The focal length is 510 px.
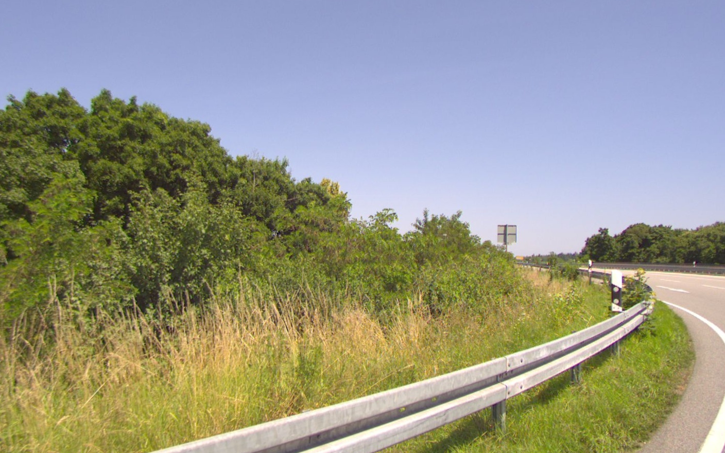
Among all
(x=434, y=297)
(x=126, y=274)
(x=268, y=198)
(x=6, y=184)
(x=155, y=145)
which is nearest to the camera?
(x=126, y=274)

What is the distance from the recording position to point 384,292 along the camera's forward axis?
10.4 meters

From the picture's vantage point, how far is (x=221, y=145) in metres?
38.5

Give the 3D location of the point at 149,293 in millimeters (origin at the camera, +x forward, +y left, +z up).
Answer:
(7370, 3206, -965)

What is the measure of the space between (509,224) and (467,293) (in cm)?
4333

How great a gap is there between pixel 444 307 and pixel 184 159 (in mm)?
24807

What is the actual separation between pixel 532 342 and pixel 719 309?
1011 cm

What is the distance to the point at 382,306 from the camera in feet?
29.4

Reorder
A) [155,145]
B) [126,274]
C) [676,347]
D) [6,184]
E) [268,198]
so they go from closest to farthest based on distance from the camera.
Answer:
[126,274], [676,347], [6,184], [155,145], [268,198]

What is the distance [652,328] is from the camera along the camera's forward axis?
861cm

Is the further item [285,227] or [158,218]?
[285,227]

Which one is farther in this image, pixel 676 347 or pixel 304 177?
pixel 304 177

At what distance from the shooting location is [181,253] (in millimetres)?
7322

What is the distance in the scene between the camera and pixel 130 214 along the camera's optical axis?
26.1 ft

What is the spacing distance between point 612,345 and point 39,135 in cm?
3171

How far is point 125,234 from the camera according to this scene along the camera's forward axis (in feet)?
26.2

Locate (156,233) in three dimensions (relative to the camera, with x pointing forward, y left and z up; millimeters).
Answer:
(7428, 3099, -104)

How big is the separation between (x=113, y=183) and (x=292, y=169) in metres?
17.7

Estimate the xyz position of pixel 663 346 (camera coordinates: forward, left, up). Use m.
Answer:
(7.90, -4.39, -1.71)

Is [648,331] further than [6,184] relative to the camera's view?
No

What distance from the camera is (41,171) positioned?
18.8 m

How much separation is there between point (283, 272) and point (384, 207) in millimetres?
3254

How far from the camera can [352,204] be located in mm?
11400
